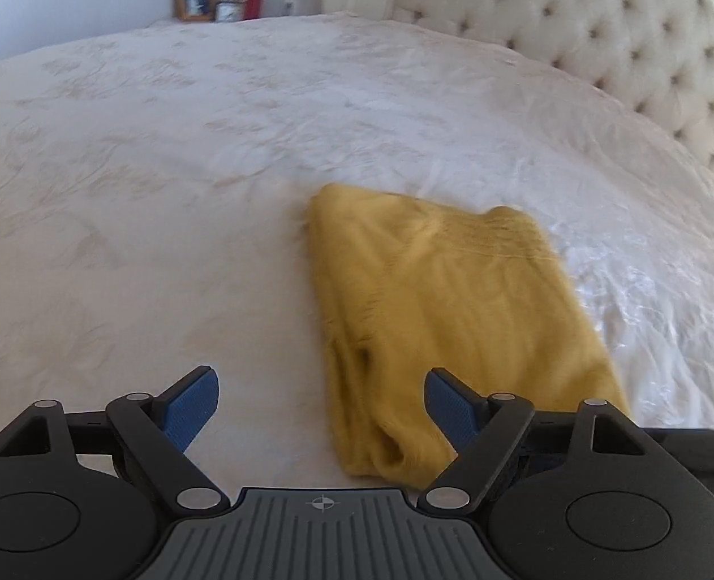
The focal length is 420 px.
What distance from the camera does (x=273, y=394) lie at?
0.654ft

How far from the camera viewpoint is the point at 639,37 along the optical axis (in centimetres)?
89.3

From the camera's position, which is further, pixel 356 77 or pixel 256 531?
pixel 356 77

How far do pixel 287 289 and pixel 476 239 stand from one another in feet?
0.508

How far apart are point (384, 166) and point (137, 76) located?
36.3cm

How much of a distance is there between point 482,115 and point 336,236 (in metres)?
0.579

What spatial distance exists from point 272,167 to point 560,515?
354mm

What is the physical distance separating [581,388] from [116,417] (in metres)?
0.248

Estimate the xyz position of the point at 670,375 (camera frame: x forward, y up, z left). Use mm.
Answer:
(303, -79, -291)

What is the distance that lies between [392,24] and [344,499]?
1.292 m

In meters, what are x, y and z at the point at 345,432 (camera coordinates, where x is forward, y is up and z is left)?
(0.192, -0.068, 0.004)

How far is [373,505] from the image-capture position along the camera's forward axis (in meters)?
0.061

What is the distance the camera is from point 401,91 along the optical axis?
0.687 m

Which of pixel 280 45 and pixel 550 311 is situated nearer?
pixel 550 311

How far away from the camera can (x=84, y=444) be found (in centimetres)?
7.8

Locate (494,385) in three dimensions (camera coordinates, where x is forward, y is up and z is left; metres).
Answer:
(0.223, -0.054, -0.077)

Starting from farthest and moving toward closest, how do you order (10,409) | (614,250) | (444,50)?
1. (444,50)
2. (614,250)
3. (10,409)

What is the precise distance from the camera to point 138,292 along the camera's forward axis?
221mm

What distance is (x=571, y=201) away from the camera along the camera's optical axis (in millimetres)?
525

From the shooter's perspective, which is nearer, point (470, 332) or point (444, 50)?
point (470, 332)

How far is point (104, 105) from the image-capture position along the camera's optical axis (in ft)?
1.253

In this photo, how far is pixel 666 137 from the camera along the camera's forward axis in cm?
87.5

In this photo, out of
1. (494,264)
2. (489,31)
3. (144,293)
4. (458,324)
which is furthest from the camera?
(489,31)
